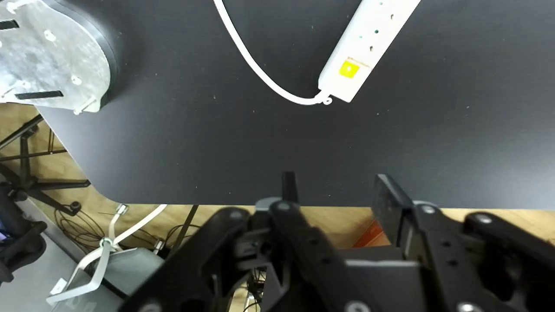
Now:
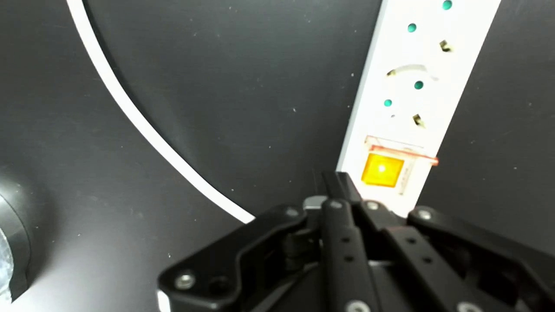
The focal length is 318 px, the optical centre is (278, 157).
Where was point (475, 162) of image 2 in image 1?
[392, 74]
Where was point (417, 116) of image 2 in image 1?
[371, 46]
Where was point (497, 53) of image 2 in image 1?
[416, 23]
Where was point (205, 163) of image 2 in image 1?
[253, 45]
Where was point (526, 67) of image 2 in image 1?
[426, 33]
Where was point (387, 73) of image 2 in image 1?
[364, 22]
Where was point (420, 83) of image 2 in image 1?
[377, 31]
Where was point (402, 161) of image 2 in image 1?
[359, 67]
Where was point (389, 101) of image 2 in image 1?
[361, 37]
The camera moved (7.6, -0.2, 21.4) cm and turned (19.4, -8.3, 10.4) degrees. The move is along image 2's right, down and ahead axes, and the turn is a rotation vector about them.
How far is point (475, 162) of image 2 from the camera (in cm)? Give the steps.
Match in image 1: (392, 74)
Lens distortion: small
Corrected for the turn = (392, 74) rotated by (-19.4, 8.3, -10.4) degrees = (433, 158)
Disparity in x = 433 − 475 = -42 px
Pixels from centre = 433 − 278 = 155 px
Depth = (focal length × move right − pixels from centre × move ahead) / disparity = (318 × 7.6 − 155 × 21.4) / (-42) = (2416.8 − 3317) / (-42) = -900.2 / (-42) = 21.4 cm
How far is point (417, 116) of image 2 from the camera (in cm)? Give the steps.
Match in image 1: (371, 46)
Lens distortion: small
Corrected for the turn = (371, 46) rotated by (-19.4, 8.3, -10.4) degrees = (404, 136)
Disparity in y = 136 − 116 = 20 px
Pixels from centre = 136 − 157 = -21 px
Depth = (focal length × move down − pixels from centre × move ahead) / disparity = (318 × (-0.2) − (-21) × 21.4) / 20 = (-63.6 − (-449.4)) / 20 = 385.8 / 20 = 19.3 cm
